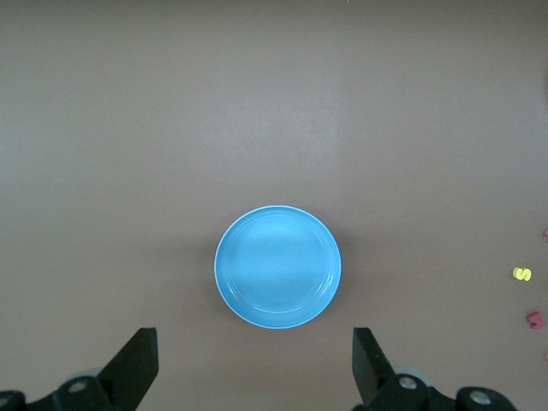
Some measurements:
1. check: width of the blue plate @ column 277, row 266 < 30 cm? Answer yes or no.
Yes
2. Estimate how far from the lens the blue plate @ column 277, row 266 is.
53.5 cm
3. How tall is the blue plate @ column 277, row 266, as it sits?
2.1 cm
